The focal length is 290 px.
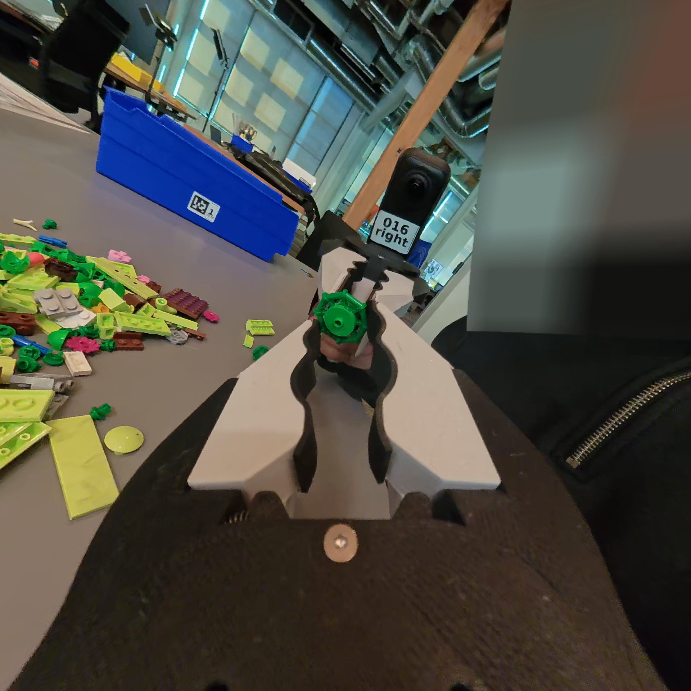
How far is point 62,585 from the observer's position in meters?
0.098

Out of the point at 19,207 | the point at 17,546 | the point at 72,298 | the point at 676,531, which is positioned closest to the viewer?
the point at 17,546

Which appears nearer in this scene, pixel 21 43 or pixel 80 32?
pixel 80 32

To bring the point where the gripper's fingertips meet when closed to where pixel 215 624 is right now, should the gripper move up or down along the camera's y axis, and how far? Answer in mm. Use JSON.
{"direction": "down", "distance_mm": 54}

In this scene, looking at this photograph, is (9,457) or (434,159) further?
(434,159)

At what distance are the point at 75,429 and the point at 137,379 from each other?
0.159ft

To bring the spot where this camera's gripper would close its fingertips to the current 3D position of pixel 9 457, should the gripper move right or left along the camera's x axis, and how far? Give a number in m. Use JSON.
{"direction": "left", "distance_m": 0.126}

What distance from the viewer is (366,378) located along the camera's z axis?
1.031 feet

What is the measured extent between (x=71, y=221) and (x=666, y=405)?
1.595ft

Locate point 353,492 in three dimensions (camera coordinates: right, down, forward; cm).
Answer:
(0.6, 10.7, 21.1)

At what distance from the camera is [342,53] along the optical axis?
4892mm

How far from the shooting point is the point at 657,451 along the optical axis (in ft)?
0.546

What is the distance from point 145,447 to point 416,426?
146 millimetres

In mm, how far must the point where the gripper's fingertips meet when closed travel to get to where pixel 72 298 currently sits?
169

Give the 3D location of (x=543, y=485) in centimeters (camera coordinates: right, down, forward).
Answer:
(4.3, 3.1, 6.3)

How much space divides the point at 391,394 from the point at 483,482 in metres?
0.032

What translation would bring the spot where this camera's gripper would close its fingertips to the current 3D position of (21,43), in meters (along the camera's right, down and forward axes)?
(-1.815, -1.678, 1.469)

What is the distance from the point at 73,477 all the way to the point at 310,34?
272.96 inches

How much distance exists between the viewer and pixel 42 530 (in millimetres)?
105

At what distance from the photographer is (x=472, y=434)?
0.244ft

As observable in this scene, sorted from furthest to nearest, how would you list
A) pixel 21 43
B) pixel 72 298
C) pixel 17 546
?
1. pixel 21 43
2. pixel 72 298
3. pixel 17 546

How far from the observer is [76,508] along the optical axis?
0.113m

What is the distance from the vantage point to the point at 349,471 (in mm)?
226

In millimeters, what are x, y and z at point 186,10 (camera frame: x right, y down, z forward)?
(-2728, -5755, 4977)

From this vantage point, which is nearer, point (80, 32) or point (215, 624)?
point (215, 624)

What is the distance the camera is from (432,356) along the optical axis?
0.338 ft

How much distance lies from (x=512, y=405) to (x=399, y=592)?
0.814 ft
